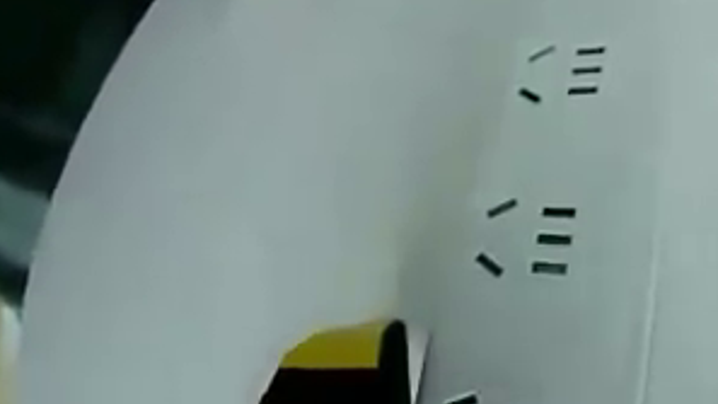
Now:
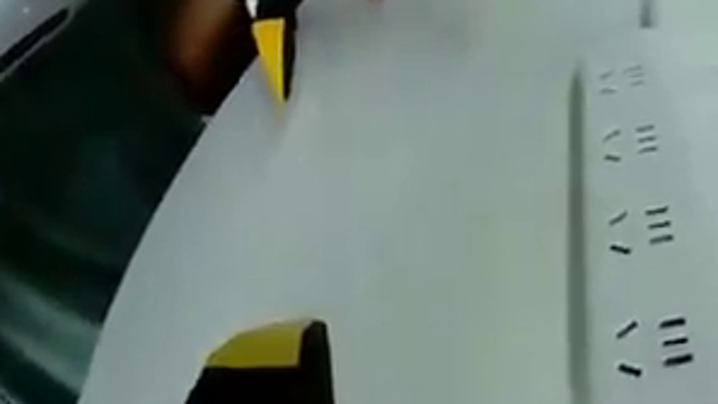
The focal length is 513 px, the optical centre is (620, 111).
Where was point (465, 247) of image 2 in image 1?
[371, 162]
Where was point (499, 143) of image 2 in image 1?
[449, 17]
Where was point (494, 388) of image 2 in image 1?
hidden
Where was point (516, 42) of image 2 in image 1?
out of view
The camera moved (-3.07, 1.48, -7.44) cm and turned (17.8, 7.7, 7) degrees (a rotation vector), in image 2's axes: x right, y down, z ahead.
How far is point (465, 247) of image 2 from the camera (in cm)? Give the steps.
Match in image 1: (371, 162)
Lens distortion: too large to triangulate
Estimated depth ≈ 20.2 cm
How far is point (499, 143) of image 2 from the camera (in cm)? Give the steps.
Match in image 1: (449, 17)
Lens distortion: too large to triangulate
Estimated depth ≈ 25.4 cm
